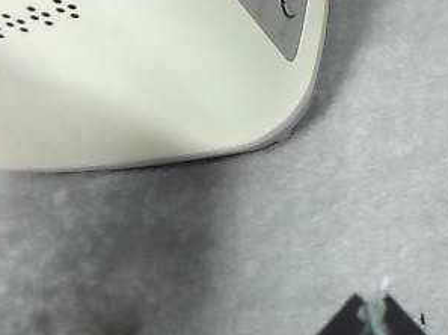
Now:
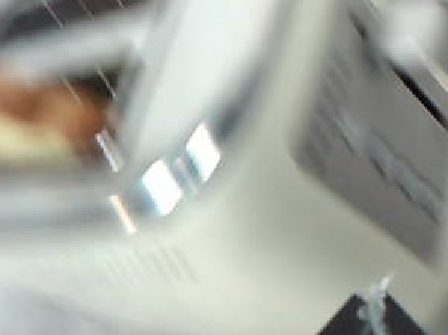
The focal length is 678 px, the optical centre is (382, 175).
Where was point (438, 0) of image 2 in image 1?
out of view
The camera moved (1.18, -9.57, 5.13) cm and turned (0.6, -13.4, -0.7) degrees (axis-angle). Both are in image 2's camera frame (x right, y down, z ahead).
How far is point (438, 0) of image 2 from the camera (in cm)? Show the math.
In image 1: out of view, so can't triangulate
Depth by eye ≈ 44.7 cm
